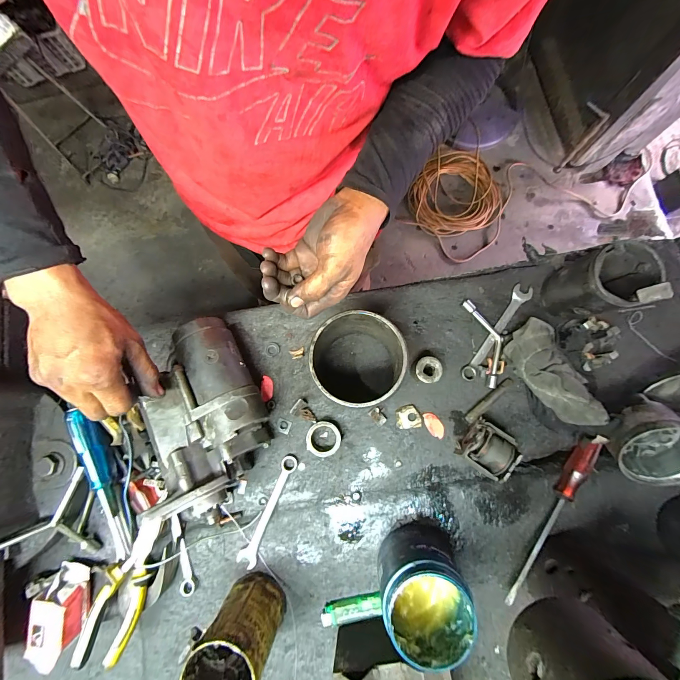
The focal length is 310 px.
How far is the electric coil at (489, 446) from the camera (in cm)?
40.2
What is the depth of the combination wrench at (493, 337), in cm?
45.0
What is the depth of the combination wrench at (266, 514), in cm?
41.5
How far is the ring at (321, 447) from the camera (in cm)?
42.5
